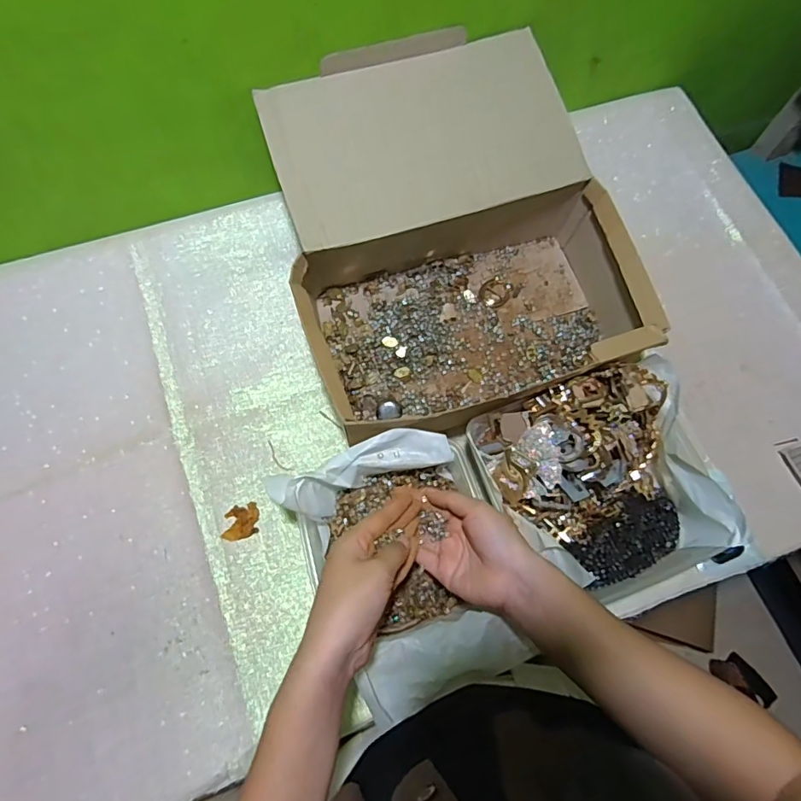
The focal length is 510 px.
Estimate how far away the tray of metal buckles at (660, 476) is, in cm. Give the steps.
Endpoints: (560, 384), (644, 591)
Actual size ≈ 21.6 cm
Size in pixels = √((644 − 560)² + (591 − 384)²) = 223 px
Distance = focal length × actual size ÷ size in pixels = 510 × 21.6 ÷ 223 = 49.4 cm
